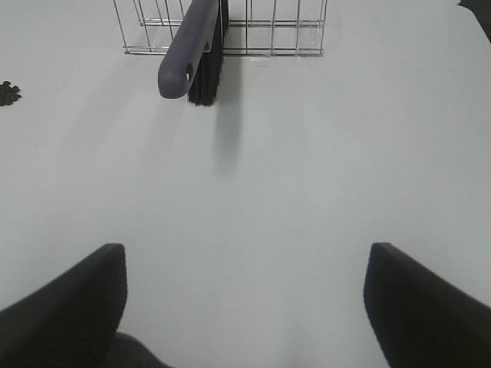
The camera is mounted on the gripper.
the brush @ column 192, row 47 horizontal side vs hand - Left.
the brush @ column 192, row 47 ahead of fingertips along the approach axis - 11.3 inches.
